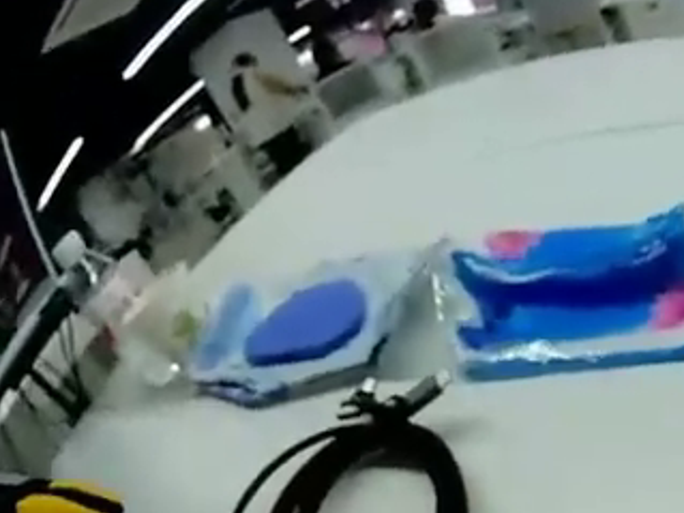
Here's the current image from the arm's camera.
> please estimate depth for pixel (x=275, y=247)
(in cm) Leave out the unit.
56.6
> Depth of pixel (x=556, y=95) from the viewer? (in cm) Leave out the unit.
56.7
> From where the camera stands, is pixel (x=155, y=116) or pixel (x=682, y=327) closer?
pixel (x=682, y=327)
> Need the closer of pixel (x=211, y=35) and pixel (x=281, y=80) to the camera.
pixel (x=281, y=80)
> If you stretched a string from pixel (x=556, y=95) straight to pixel (x=275, y=247), how long would it be? (in cm) Leave out the unit.
43.2
> Need depth of pixel (x=580, y=391) from the camera. (in cm) Leave out the unit.
16.0
> Tell me how far it is between pixel (x=682, y=327) and pixel (x=155, y=116). (in cm) Leave out the unit.
511.3
> I need the actual distance from pixel (x=580, y=391) to pixel (x=211, y=35), not the on-screen one. (in cm) Leave out the unit.
485.2
